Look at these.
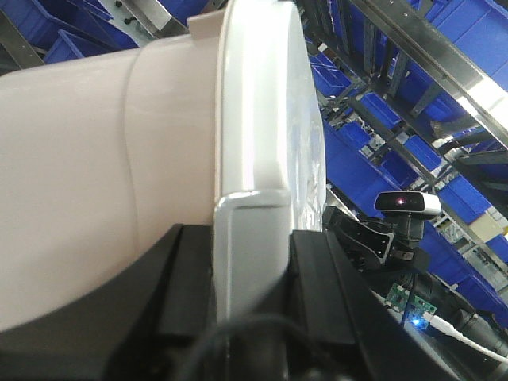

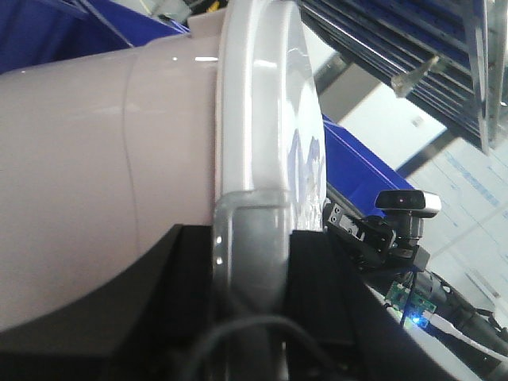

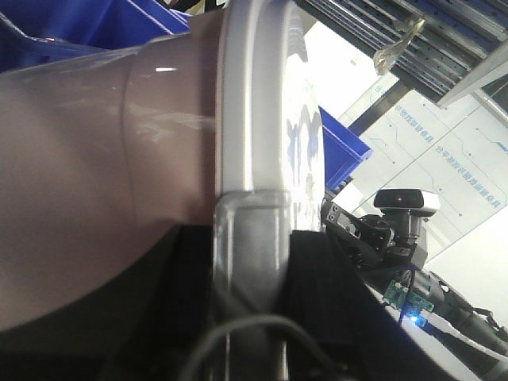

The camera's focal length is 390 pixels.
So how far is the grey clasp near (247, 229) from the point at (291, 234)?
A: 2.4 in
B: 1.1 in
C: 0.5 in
C
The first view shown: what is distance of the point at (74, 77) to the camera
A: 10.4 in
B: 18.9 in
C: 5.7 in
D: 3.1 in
C
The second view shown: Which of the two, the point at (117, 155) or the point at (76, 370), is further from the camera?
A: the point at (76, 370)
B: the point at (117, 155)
B
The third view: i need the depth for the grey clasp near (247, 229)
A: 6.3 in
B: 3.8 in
B
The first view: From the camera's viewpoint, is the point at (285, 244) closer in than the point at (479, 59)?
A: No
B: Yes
B
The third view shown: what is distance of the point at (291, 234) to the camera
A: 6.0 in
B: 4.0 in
B
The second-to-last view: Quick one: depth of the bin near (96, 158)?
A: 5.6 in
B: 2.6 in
A
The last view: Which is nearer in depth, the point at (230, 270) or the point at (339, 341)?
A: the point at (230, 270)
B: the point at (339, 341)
B
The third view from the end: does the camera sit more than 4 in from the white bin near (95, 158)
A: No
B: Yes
B
